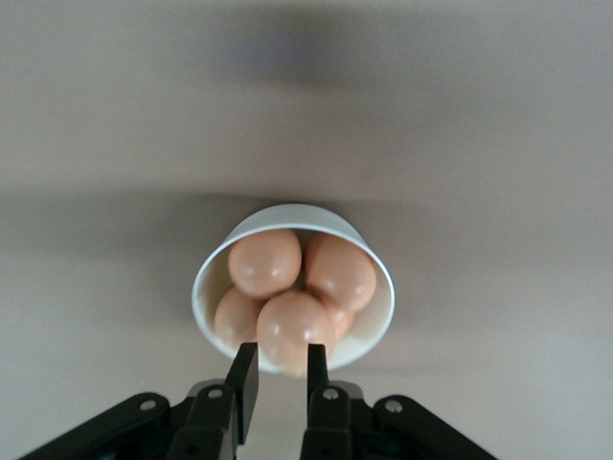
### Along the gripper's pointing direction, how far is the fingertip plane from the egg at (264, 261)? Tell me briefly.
0.035 meters.

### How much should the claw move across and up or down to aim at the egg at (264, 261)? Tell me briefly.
Slide 0.012 meters to the left and 0.041 meters up.

